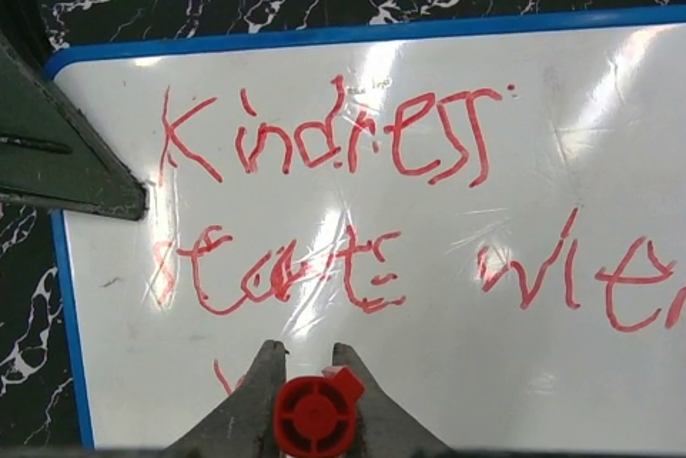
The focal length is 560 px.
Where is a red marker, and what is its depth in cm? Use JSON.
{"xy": [317, 415], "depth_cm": 9.1}
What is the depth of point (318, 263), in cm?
22.4
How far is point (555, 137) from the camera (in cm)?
20.0
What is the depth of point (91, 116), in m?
0.224
